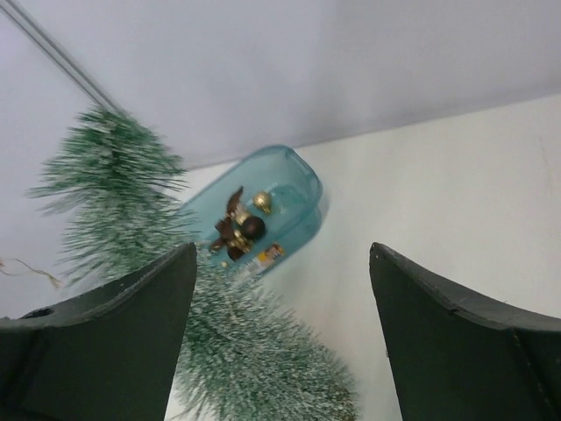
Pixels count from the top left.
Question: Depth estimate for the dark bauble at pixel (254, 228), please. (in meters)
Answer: 0.637 m

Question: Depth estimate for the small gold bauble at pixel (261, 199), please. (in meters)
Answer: 0.691 m

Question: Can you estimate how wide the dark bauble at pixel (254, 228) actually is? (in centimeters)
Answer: 4.5 cm

